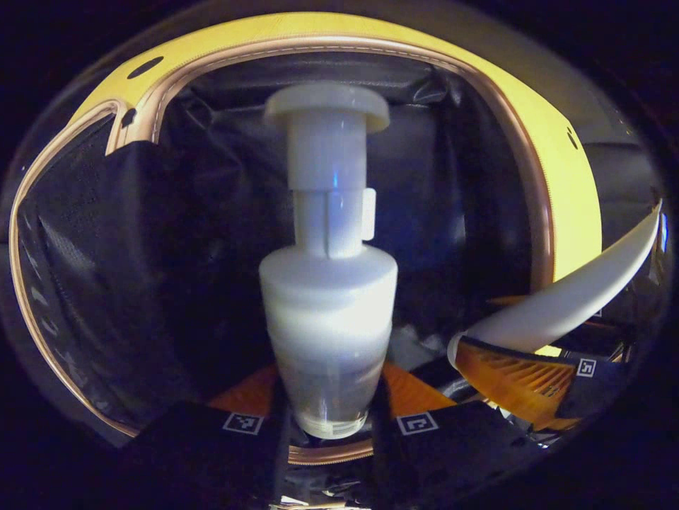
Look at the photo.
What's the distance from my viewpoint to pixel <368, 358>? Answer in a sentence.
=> Looking through the camera, pixel <368, 358> is about 7.7 centimetres away.
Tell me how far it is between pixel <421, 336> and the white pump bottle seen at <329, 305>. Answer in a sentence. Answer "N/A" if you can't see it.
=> The distance of pixel <421, 336> from the white pump bottle seen at <329, 305> is about 14.7 centimetres.
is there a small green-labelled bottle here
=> nope
